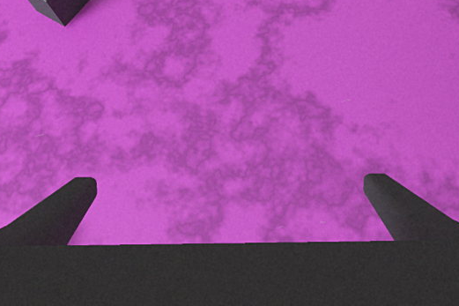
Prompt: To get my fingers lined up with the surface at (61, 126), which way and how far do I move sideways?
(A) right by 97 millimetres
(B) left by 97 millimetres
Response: B

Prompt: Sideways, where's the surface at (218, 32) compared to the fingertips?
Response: Left by 7 millimetres.

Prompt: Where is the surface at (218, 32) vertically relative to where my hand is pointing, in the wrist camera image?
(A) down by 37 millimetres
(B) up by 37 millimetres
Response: B

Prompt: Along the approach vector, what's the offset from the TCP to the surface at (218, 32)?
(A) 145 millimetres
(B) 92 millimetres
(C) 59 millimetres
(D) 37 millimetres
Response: A

